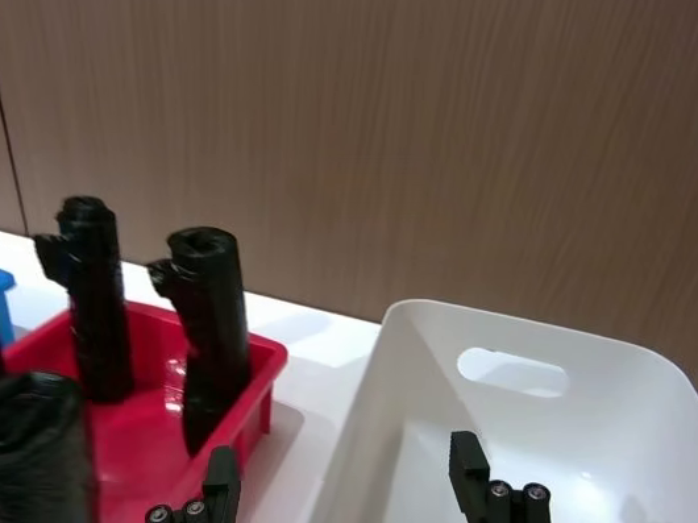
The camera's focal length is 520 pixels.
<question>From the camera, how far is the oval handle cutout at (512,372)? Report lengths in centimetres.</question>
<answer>37.3 centimetres.</answer>
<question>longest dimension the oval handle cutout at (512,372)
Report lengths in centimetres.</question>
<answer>8.0 centimetres.</answer>
